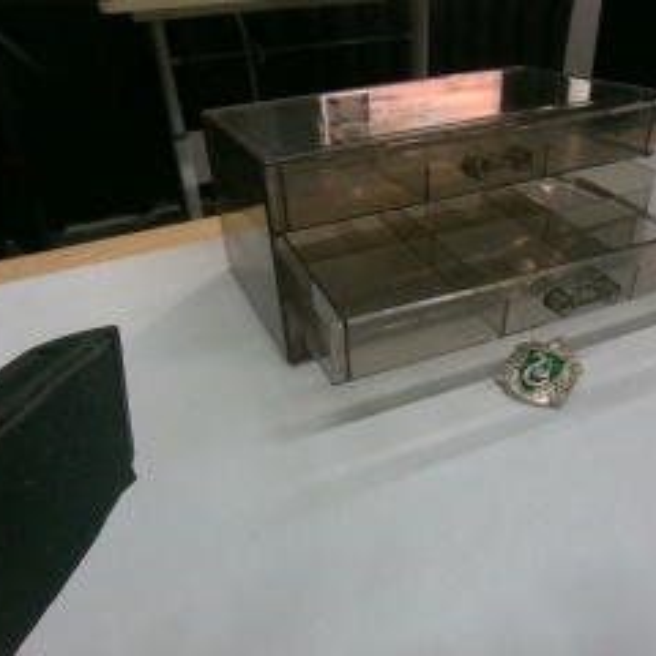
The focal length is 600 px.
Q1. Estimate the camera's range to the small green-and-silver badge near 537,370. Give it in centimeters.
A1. 27.9cm.

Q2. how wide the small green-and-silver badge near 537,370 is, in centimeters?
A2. 3.3cm.

